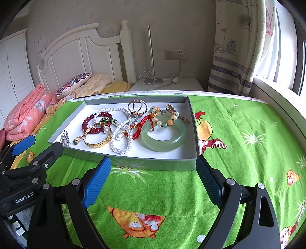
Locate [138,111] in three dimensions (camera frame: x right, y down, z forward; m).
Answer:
(-0.036, -0.034, 0.270)

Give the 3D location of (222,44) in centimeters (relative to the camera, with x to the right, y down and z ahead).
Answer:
(39.0, -46.6, 46.4)

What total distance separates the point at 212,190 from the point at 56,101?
46.71 inches

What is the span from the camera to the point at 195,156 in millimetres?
159

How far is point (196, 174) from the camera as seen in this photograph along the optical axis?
0.482ft

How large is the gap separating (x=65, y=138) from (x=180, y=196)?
0.24 m

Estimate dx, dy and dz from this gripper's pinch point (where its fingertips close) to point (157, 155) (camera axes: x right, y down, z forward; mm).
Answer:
(5, 8, 48)

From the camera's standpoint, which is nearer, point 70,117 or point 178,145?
point 178,145

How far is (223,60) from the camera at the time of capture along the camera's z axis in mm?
513

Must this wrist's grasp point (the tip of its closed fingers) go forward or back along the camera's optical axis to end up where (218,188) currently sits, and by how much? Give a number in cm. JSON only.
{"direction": "back", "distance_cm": 6.8}

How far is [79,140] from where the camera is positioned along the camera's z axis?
21.2 cm

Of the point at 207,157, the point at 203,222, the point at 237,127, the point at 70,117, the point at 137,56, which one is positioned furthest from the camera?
the point at 137,56

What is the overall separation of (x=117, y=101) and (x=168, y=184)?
0.775 ft

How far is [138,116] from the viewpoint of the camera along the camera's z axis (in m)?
0.26

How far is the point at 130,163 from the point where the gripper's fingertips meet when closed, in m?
0.04

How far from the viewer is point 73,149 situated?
16.0 centimetres

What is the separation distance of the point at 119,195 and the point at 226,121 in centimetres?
24.8

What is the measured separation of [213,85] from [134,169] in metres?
0.68

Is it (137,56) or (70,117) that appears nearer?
(70,117)

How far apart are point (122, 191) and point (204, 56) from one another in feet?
3.37

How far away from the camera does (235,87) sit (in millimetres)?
533

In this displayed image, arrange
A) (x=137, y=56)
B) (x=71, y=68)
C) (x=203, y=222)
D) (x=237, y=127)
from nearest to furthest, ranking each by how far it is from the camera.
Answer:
(x=203, y=222) → (x=237, y=127) → (x=137, y=56) → (x=71, y=68)

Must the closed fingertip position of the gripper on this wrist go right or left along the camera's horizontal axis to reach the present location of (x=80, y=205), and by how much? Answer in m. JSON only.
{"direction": "left", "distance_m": 0.041}

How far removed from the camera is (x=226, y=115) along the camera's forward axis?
0.24 meters

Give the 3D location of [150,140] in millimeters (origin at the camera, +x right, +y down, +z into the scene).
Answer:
(-4, 21, 181)

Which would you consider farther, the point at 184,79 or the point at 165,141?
the point at 184,79

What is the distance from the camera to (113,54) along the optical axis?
83.5 centimetres
